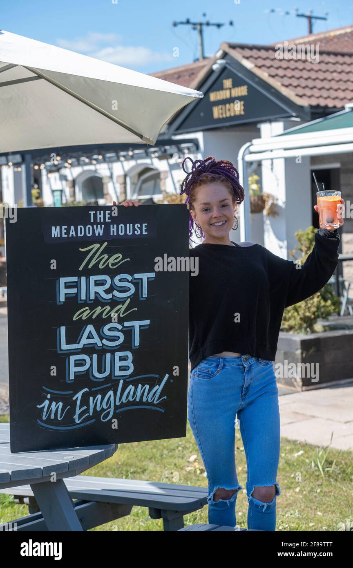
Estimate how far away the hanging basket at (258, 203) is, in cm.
1217.2
